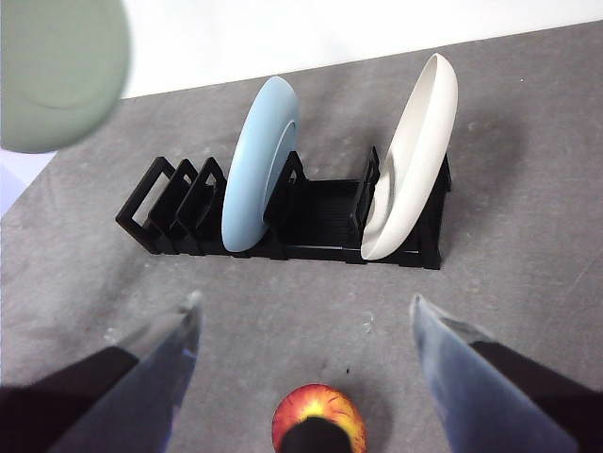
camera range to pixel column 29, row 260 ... 71cm
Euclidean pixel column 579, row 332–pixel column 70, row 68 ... 45cm
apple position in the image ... column 318, row 400
